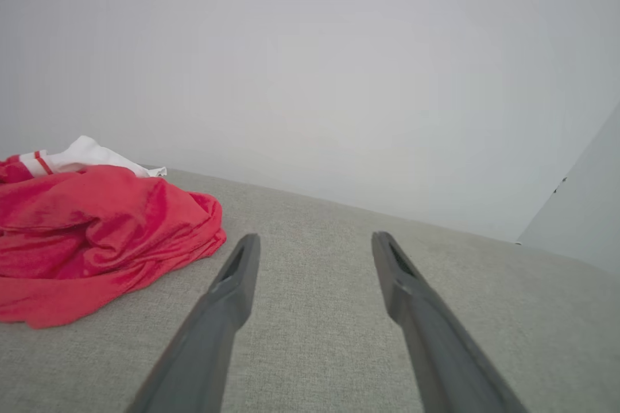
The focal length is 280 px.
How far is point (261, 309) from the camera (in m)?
0.25
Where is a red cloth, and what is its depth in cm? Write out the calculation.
Location: (85, 231)
Edge pixels: (86, 167), (91, 313)
Size in pixels = √((91 - 86)² + (313 - 167)²) = 146 px
Actual size ≈ 11.7 cm
Depth = focal length × actual size / size in pixels = 280 × 11.7 / 146 = 22.4 cm
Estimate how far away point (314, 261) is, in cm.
31.8
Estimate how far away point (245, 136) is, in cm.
58.2
